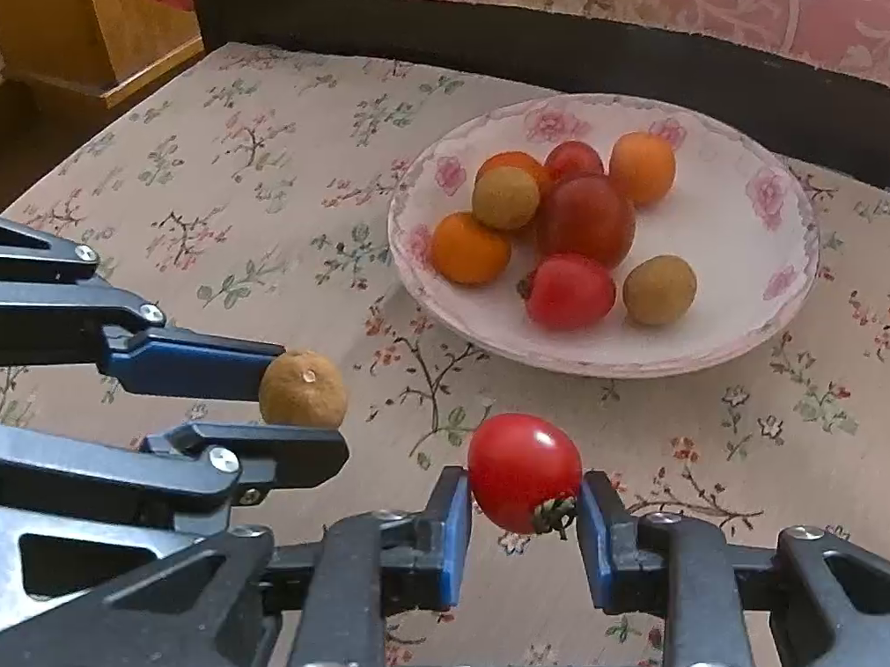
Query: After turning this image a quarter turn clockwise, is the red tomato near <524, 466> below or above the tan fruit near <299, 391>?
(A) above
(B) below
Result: B
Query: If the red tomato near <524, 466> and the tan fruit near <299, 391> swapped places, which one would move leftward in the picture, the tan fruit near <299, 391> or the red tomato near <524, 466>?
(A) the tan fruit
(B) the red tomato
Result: B
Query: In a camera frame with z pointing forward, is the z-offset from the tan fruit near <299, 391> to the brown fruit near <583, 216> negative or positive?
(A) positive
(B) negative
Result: A
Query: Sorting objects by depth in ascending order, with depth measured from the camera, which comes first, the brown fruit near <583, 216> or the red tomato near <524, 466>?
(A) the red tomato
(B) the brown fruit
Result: A
